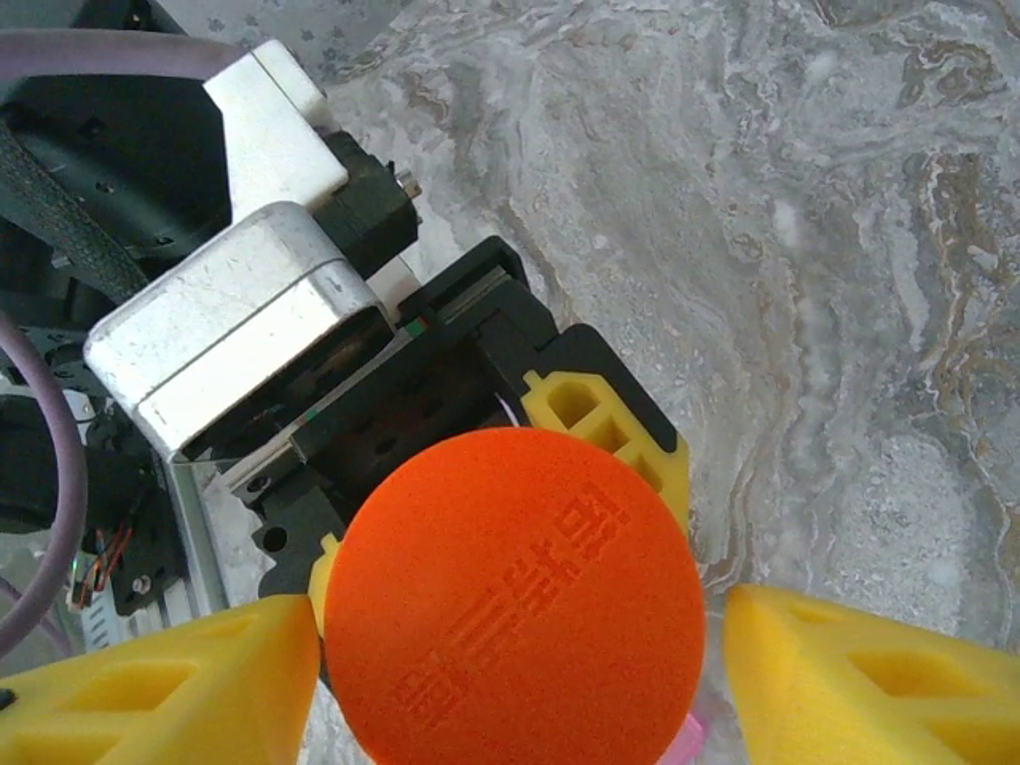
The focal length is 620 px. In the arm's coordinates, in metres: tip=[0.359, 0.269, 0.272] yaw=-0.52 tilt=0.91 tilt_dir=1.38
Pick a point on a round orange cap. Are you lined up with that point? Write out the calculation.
Round orange cap: at (515, 606)
Spot straight below the gripper: (519, 618)
Gap right in the picture ≈ 0.006 m
Gap up in the picture ≈ 0.000 m
Picture right, in the arm's axes = (cos(yaw), sin(yaw)) = (cos(-0.52), sin(-0.52)) = (0.868, -0.497)
Picture up, in the arm's axes = (-sin(yaw), cos(yaw)) = (0.497, 0.868)
Move = gap right × picture right + gap up × picture up = 0.006 × (0.868, -0.497) + 0.000 × (0.497, 0.868) = (0.005, -0.003) m
Goal = tip + move = (0.359, 0.269) + (0.005, -0.003) = (0.364, 0.266) m
Distance to move = √(0.005² + (-0.003)²) = 0.006 m
Lined up (within 0.02 m)? 0.006 < 0.02, so yes
